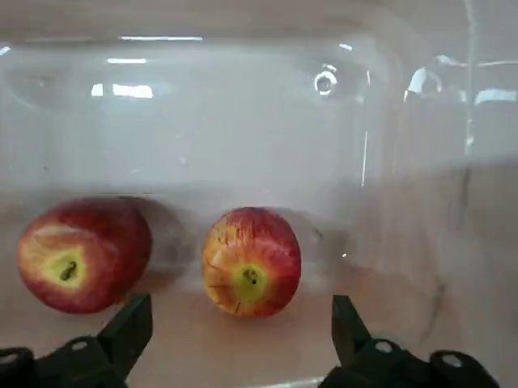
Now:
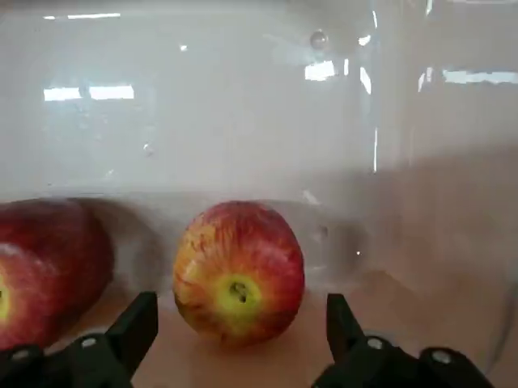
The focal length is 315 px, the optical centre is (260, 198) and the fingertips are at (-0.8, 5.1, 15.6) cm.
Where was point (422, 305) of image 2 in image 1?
[388, 295]
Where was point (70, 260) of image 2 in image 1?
[127, 245]
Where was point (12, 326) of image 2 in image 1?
[84, 289]
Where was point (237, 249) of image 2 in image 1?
[252, 245]
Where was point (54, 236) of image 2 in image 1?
[116, 226]
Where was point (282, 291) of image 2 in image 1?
[283, 278]
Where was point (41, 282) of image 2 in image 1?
[107, 259]
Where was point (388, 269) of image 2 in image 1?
[367, 268]
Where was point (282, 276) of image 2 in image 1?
[283, 266]
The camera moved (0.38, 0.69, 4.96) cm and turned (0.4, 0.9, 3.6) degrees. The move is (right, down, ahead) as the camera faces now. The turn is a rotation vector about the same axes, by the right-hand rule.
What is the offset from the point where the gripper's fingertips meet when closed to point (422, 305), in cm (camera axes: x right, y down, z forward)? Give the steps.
Same point in image 1: (388, 295)
Lens distortion: small
Corrected for the turn = (388, 295) rotated by (-0.4, -0.9, -3.6) degrees = (388, 289)
Disparity in x = 388 - 422 = -34 px
Pixels from centre = 388 - 260 = 128 px
Depth = (focal length × move right - pixels from centre × move ahead) / disparity = (315 × 0.38 - 128 × 4.96) / (-34) = (119.7 - 634.88) / (-34) = -515.18 / (-34) = 15.2 cm
Right of the camera = (x - centre x) × depth / focal length = (422 - 260) × 15.2 / 315 = 7.8 cm
Down from the camera = (y - centre y) × depth / focal length = (305 - 198) × 15.2 / 315 = 5.2 cm
From the fingertips = (right, down, depth) - fingertips = (7.8, 5.2, 15.2) - (-0.8, 5.1, 15.6) = (8.6, 0.1, -0.4) cm
Between the fingers? no
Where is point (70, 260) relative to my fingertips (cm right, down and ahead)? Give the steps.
Same point in image 1: (127, 245)
Lens distortion: small
Corrected for the turn = (127, 245) rotated by (-0.4, -0.9, -3.6) degrees = (124, 256)
Disparity in x = 124 - 70 = 54 px
Pixels from centre = 124 - 260 = -136 px
Depth = (focal length × move right - pixels from centre × move ahead) / disparity = (315 × 0.38 - (-136) × 4.96) / 54 = (119.7 - (-674.56)) / 54 = 794.26 / 54 = 14.7 cm
Right of the camera = (x - centre x) × depth / focal length = (70 - 260) × 14.7 / 315 = -8.9 cm
Down from the camera = (y - centre y) × depth / focal length = (260 - 198) × 14.7 / 315 = 2.9 cm
From the fingertips = (right, down, depth) - fingertips = (-8.9, 2.9, 14.7) - (-0.8, 5.1, 15.6) = (-8.1, -2.2, -0.9) cm
Between the fingers? no
